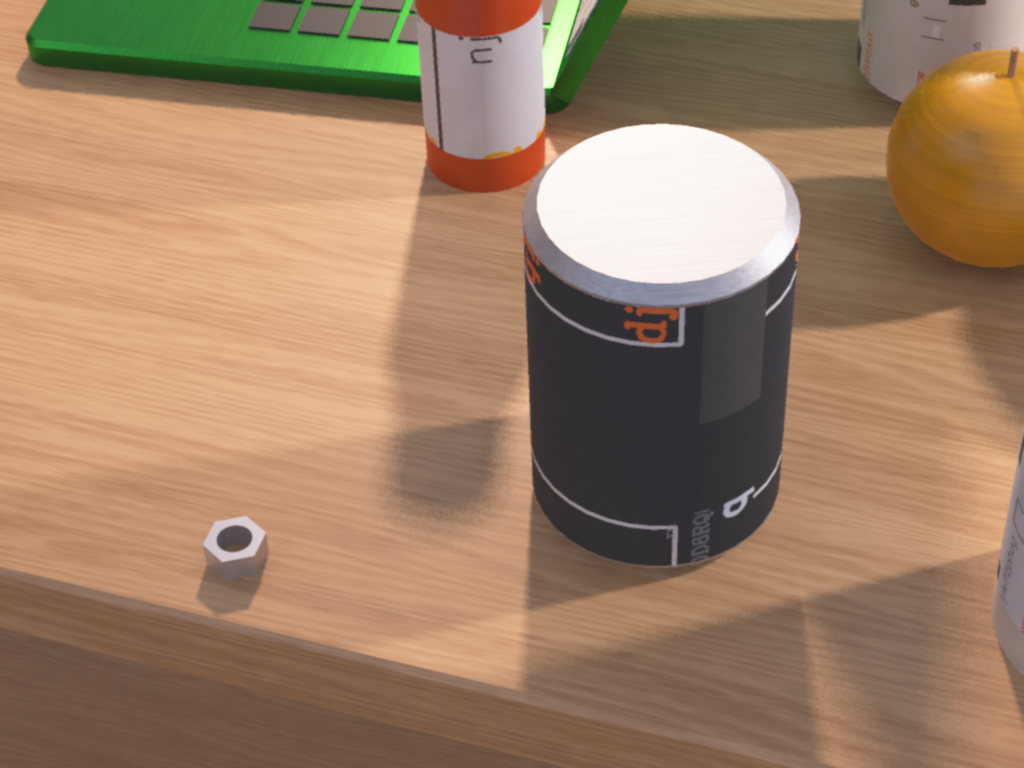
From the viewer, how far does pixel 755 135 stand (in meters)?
0.77

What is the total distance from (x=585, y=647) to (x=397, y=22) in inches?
11.63

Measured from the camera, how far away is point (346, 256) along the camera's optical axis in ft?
2.41

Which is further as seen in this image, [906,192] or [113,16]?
[113,16]

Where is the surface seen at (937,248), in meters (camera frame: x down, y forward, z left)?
(-0.044, 0.705, -0.138)

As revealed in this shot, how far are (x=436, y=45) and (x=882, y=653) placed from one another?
0.831ft

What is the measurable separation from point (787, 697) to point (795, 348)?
14.0 cm

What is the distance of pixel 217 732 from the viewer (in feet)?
4.68

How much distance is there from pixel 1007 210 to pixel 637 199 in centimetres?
15.7

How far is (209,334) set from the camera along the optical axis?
70.8 centimetres

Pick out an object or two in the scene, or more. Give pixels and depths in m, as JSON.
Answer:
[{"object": "nut", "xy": [231, 537], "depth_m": 0.640}]

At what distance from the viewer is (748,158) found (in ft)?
1.93

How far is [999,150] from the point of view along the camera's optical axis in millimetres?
673

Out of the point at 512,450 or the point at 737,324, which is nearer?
the point at 737,324

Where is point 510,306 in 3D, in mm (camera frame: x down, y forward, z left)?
(-25, 714, 0)

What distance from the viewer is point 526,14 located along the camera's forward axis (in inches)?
28.07

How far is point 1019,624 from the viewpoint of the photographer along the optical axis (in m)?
0.59

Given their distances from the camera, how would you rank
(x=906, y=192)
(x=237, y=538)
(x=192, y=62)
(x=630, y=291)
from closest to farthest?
(x=630, y=291)
(x=237, y=538)
(x=906, y=192)
(x=192, y=62)
